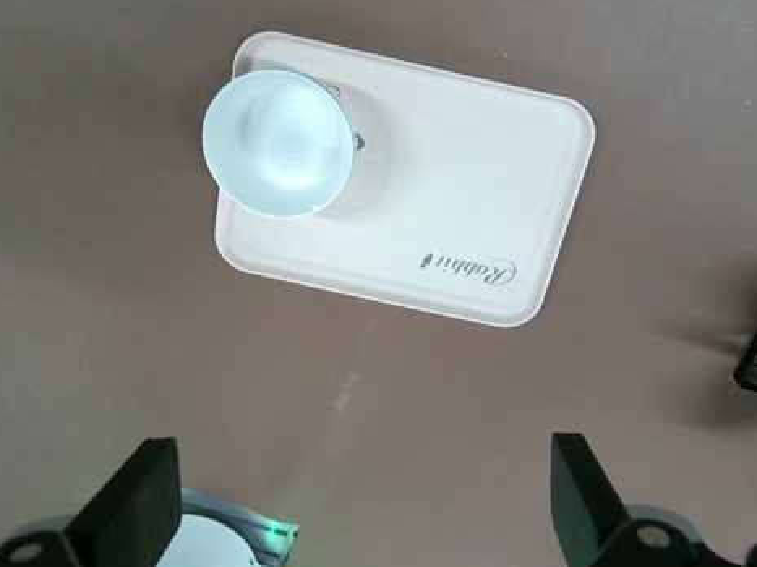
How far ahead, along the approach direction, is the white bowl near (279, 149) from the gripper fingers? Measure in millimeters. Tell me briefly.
378 millimetres forward.

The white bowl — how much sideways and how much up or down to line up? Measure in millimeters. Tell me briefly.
Adjust 100 millimetres to the left and 80 millimetres up.

